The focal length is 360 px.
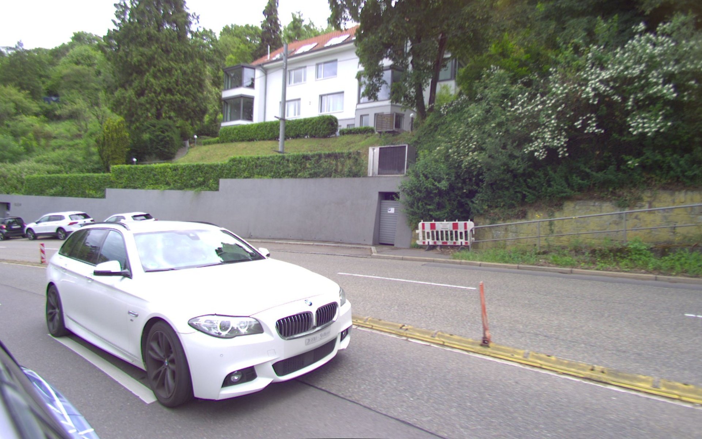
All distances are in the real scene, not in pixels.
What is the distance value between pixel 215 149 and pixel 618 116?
2898 centimetres

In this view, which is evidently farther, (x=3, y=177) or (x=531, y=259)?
(x=3, y=177)

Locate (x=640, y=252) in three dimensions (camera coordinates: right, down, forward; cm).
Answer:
(707, 79, 873)

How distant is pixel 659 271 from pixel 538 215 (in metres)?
4.03

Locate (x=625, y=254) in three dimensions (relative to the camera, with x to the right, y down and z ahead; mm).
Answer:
(6809, 854, 8890)

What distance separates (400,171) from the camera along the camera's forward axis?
1559cm

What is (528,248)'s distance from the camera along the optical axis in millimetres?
10516

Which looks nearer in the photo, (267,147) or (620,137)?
(620,137)

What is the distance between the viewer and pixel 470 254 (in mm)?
11160

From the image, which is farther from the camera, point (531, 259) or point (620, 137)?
point (620, 137)

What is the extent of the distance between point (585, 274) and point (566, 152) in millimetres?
5476

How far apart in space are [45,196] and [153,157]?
1133 cm

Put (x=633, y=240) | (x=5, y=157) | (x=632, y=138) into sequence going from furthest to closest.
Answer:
(x=5, y=157)
(x=632, y=138)
(x=633, y=240)

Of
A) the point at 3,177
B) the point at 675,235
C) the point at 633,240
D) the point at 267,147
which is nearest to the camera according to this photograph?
the point at 633,240

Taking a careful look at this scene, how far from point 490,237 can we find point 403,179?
399 centimetres

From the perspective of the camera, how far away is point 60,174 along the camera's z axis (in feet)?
113

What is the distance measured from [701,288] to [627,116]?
214 inches

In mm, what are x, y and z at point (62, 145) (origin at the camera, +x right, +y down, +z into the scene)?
(-35531, -8854, 45754)

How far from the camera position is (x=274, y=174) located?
19.7m

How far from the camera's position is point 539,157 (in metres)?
11.3

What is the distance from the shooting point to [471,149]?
1333 centimetres

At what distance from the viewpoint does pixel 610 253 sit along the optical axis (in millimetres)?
9112

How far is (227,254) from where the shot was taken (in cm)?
503
